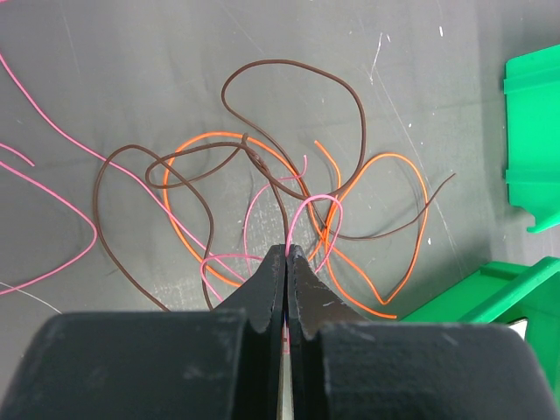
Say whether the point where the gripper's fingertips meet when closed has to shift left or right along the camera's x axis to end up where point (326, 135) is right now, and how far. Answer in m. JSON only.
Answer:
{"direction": "right", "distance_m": 0.031}

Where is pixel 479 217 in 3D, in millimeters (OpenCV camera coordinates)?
(195, 7, 340)

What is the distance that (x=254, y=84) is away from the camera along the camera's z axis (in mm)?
228

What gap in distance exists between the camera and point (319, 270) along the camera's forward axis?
0.864 ft

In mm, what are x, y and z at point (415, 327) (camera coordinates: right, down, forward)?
(13, 11, 33)

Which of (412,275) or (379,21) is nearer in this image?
(379,21)

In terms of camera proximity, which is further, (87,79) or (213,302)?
(213,302)

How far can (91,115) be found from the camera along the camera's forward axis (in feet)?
0.62

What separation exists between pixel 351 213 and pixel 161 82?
164 millimetres

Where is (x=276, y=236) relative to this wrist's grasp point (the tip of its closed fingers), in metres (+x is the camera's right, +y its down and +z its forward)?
(-0.006, 0.000, 0.096)

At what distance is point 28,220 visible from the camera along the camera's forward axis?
0.18 meters

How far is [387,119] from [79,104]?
0.716 feet

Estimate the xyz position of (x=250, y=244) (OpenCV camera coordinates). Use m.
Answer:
(-0.023, 0.024, 0.237)

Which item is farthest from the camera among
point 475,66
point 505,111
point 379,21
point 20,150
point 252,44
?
point 505,111

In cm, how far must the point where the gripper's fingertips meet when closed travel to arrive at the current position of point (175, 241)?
9.5

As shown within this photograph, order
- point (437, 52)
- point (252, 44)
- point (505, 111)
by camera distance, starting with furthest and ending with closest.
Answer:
point (505, 111)
point (437, 52)
point (252, 44)

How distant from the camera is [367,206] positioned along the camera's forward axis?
27.7cm

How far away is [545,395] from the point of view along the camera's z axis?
0.096ft

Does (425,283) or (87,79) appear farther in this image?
(425,283)

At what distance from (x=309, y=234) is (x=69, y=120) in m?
0.17

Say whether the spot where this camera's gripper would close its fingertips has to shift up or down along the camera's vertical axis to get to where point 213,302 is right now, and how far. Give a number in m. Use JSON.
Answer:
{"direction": "down", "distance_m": 0.042}

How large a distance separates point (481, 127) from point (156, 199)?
0.31 m

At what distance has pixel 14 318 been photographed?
182mm

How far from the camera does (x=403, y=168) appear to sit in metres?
0.29

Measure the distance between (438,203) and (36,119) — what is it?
30.7 centimetres

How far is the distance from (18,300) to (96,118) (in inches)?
4.22

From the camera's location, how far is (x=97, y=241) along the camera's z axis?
19.6 centimetres
